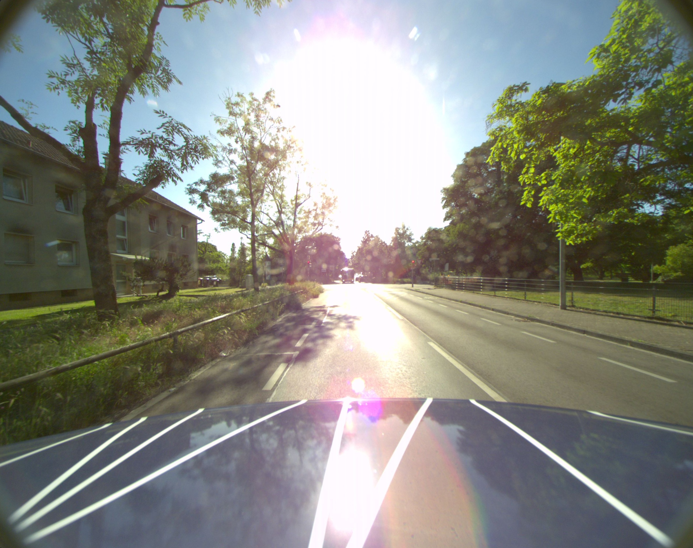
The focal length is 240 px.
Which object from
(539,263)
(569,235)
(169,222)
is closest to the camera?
(569,235)

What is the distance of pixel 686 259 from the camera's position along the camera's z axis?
697 inches

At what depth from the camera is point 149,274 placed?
42.3 feet

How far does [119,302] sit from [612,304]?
74.5 ft

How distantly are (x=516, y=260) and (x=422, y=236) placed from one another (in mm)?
13466

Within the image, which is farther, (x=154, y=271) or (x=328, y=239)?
(x=328, y=239)

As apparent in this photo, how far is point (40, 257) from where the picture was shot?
1155cm

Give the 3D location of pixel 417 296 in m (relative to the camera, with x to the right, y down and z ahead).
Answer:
(5.25, 1.50, 18.44)

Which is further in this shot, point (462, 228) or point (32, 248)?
point (462, 228)

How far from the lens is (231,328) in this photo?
6.03 m

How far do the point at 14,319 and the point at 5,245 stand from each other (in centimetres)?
447

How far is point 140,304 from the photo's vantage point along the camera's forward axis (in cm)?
1231

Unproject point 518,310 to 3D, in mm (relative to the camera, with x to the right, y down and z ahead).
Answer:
(7322, 1461, 10453)

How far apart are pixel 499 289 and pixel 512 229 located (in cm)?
566

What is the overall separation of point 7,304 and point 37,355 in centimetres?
1185

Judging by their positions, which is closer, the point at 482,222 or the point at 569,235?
the point at 569,235

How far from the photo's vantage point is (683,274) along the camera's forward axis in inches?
697

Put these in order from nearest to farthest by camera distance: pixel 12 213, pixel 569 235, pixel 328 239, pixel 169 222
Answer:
pixel 569 235 < pixel 12 213 < pixel 169 222 < pixel 328 239

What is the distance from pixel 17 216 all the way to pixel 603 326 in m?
22.8

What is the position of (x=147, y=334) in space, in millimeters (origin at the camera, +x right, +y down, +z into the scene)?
(-4745, 1375, 5772)

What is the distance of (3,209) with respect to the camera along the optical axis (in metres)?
10.3

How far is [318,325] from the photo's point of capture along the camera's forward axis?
8.10 m

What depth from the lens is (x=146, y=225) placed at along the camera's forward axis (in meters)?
18.1
